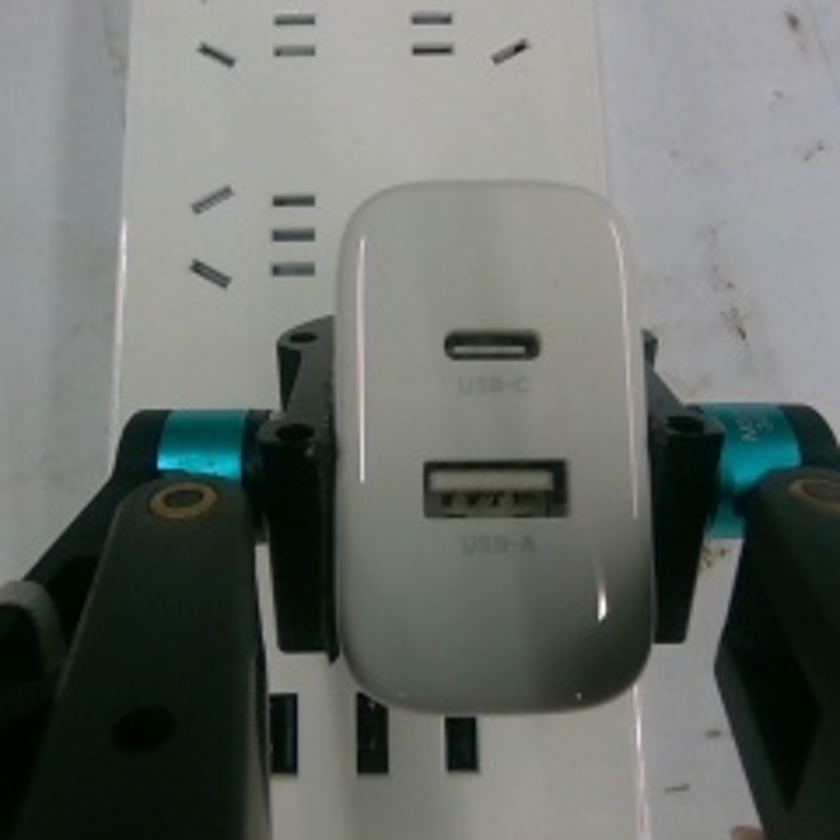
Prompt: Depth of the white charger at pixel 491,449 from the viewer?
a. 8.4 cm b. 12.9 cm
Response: a

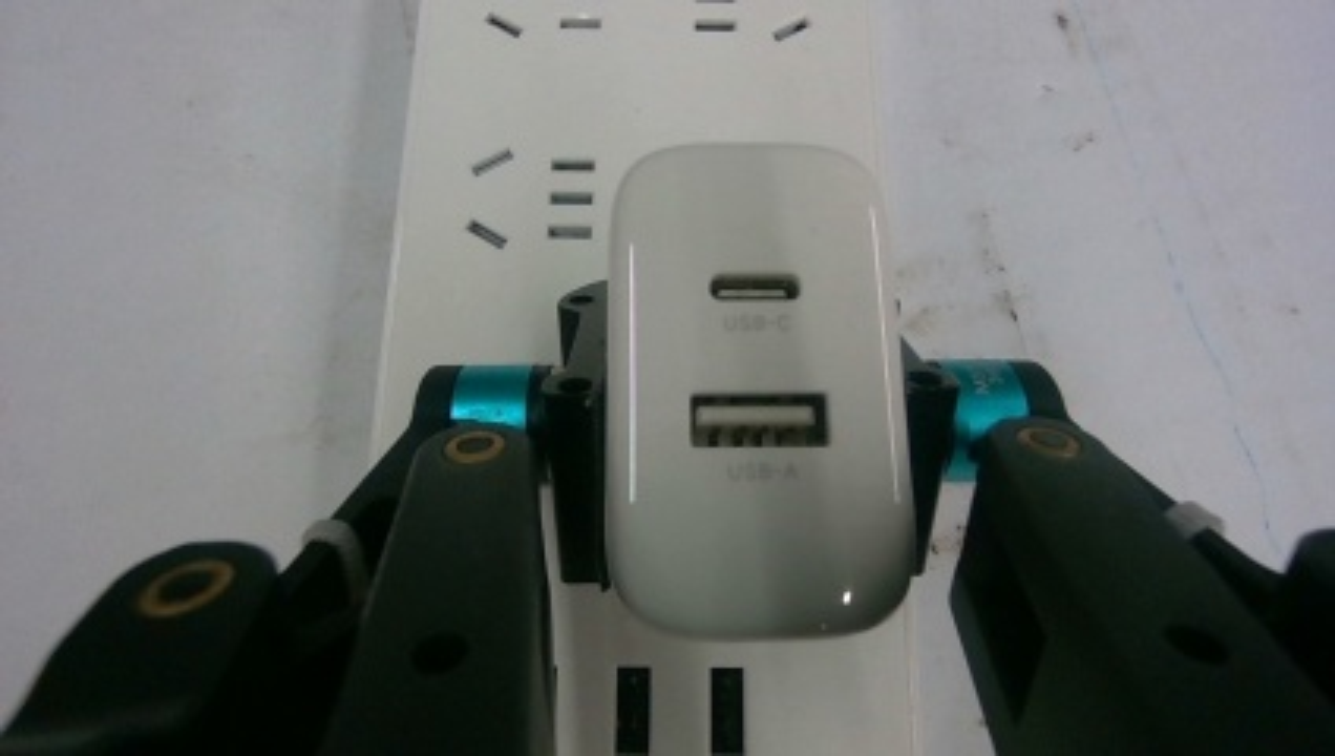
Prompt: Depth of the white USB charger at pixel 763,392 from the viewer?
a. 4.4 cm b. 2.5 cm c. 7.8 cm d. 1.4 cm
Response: c

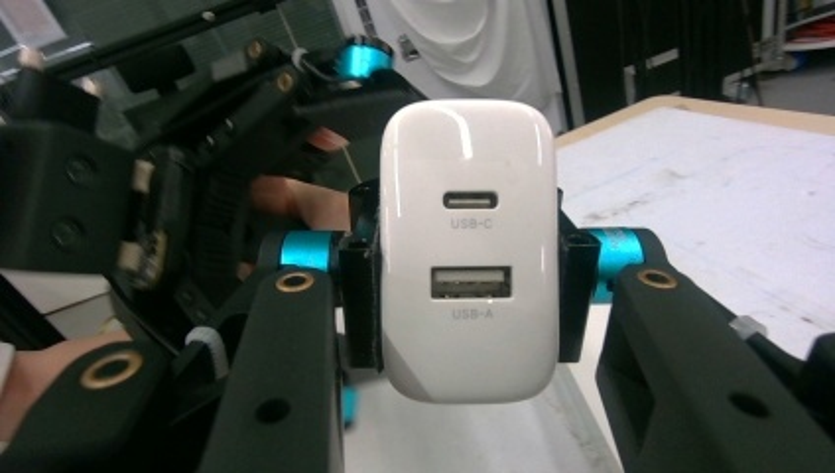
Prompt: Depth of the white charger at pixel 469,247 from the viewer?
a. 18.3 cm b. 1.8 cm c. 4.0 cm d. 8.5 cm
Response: d

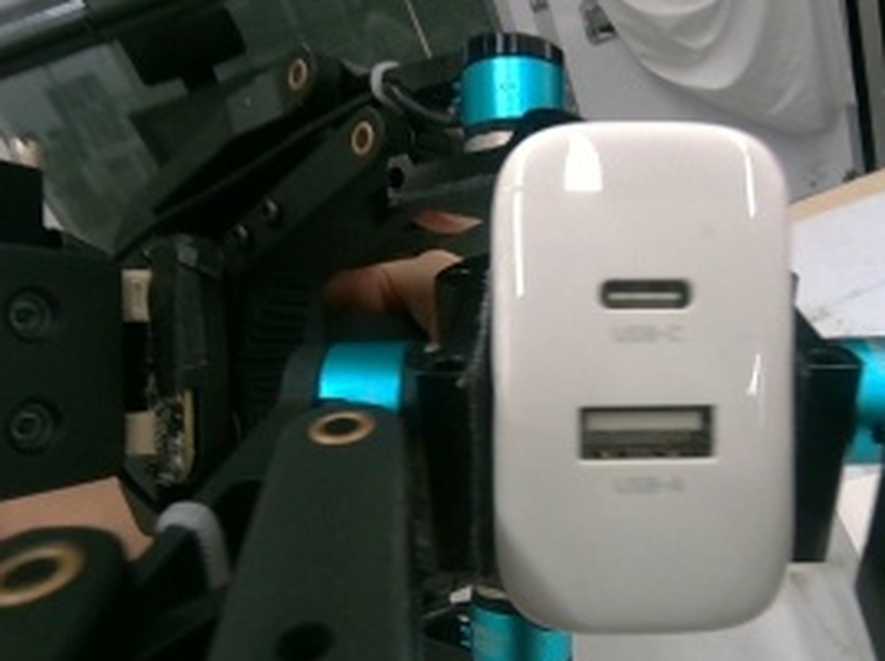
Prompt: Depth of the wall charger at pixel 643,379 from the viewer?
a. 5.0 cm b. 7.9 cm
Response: b

